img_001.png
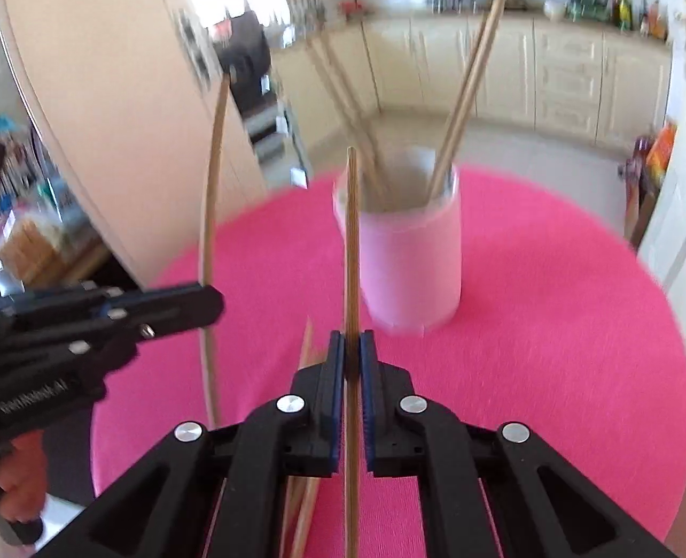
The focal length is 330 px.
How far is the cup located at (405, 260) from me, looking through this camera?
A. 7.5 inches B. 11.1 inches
A
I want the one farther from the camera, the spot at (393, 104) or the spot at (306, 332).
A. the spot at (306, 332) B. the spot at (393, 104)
B
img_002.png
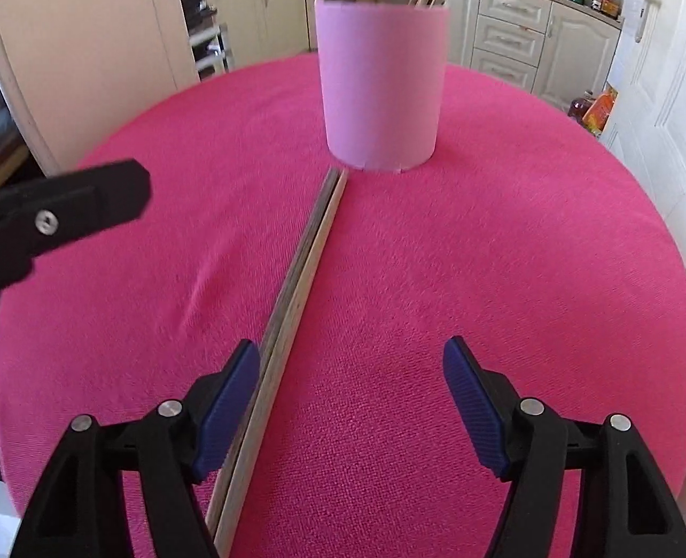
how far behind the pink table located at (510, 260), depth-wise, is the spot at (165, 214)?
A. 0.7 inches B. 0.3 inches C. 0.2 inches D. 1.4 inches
D
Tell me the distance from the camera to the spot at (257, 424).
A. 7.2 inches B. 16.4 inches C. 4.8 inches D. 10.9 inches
C
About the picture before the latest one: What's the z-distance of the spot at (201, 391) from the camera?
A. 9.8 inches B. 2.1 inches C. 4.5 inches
A
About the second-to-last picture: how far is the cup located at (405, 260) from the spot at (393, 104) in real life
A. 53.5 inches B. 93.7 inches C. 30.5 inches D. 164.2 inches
B
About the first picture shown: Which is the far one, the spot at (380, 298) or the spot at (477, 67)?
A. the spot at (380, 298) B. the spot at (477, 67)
A
